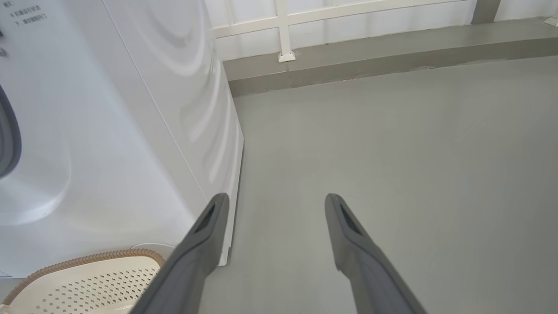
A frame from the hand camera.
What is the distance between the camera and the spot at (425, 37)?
It's about 41.7 in away.
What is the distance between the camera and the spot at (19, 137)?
It's about 10.6 in away.
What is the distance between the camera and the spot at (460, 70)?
It's about 37.3 in away.
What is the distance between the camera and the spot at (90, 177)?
It's about 11.3 in away.
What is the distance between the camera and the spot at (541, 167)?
It's about 21.6 in away.
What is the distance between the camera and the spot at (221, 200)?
It's about 3.9 in away.
